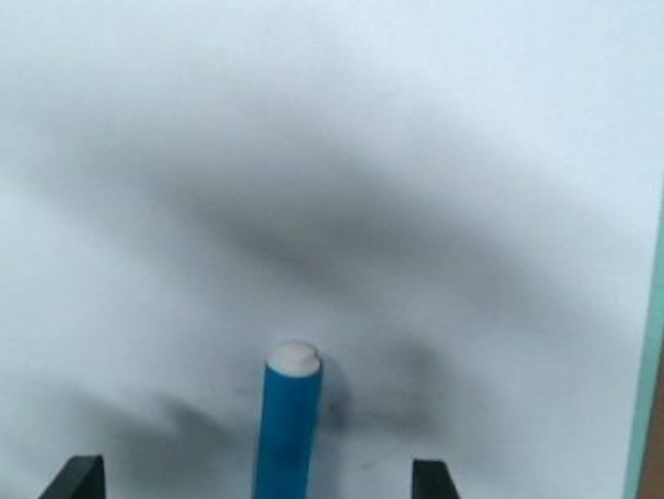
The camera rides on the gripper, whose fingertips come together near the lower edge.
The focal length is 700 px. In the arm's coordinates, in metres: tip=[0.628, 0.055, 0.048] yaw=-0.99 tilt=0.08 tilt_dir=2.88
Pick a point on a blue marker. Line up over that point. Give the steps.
Blue marker: pixel (291, 392)
Where the gripper would land: (277, 426)
Offset right in the image ~ 0.004 m
Offset up in the image ~ 0.010 m
Image right, in the arm's axes = (cos(yaw), sin(yaw)) = (cos(-0.99), sin(-0.99)) = (0.549, -0.836)
Image up, in the arm's axes = (-sin(yaw), cos(yaw)) = (0.836, 0.549)
Move = offset right * image right + offset up * image up = 0.004 * (0.549, -0.836) + 0.010 * (0.836, 0.549) = (0.011, 0.002) m
Target = tip + move = (0.628, 0.055) + (0.011, 0.002) = (0.639, 0.057) m
Length of the move = sqrt(0.011**2 + 0.002**2) = 0.011 m
Lined up before moving (within 0.02 m)? 0.011 < 0.02, so yes
